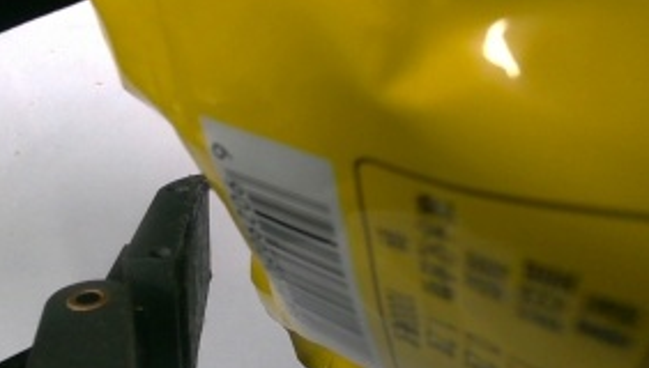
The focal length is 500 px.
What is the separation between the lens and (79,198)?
0.729ft

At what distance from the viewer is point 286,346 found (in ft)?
0.560

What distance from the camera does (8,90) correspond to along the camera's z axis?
0.927 ft

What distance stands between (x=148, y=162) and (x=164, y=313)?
17.2 centimetres

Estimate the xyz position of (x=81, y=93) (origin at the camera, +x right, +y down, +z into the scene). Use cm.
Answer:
(-14.0, -5.3, 27.4)

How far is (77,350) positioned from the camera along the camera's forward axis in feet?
0.195

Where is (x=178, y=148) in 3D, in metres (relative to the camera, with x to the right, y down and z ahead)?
(-0.072, -0.017, 0.238)

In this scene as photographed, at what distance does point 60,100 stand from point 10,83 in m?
0.047

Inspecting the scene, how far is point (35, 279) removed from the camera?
0.637 ft

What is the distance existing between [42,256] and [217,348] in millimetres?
93

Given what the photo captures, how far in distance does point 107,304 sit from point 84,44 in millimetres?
290

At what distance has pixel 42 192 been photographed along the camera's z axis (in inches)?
8.92

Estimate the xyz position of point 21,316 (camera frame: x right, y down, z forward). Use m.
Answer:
(-0.120, 0.053, 0.183)

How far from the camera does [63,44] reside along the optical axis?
31.0 centimetres

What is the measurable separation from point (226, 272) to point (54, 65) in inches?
7.85

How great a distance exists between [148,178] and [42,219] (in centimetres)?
5.2

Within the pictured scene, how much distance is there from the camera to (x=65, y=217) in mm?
215

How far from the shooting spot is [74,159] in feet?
0.784
